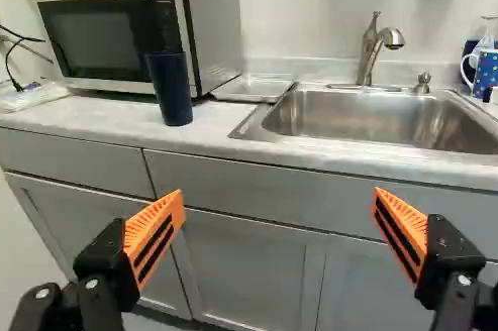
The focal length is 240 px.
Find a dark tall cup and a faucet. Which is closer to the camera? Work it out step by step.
Dark tall cup: at (167, 67), depth: about 52.0 cm
Faucet: at (389, 36), depth: about 63.4 cm
Compare the depths: 52.0 < 63.4
Answer: dark tall cup
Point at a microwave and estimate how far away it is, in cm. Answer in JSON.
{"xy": [101, 26], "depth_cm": 67.0}
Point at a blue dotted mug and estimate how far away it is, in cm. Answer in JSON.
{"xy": [494, 64], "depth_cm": 69.5}
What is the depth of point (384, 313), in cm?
62.7
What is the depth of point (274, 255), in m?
0.618
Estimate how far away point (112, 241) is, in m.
0.119
